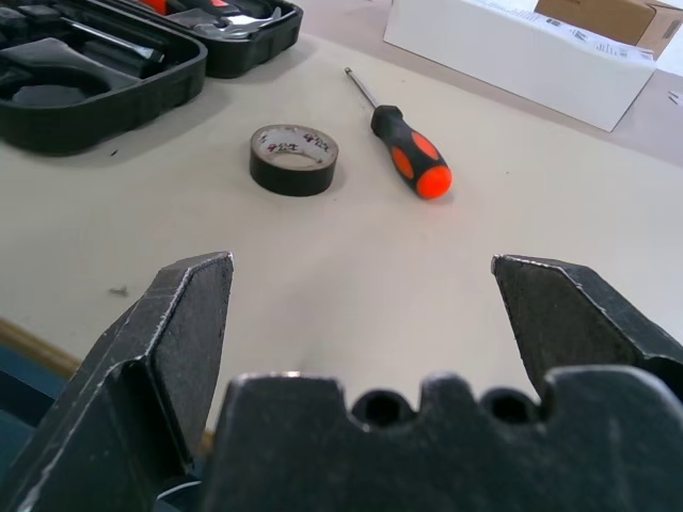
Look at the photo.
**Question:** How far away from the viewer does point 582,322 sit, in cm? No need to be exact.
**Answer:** 7 cm

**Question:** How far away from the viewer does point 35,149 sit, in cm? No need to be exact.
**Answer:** 23 cm

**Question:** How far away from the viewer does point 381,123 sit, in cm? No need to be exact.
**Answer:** 31 cm

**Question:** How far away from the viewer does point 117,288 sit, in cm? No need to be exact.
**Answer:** 19 cm

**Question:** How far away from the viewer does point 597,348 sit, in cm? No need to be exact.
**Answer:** 7 cm

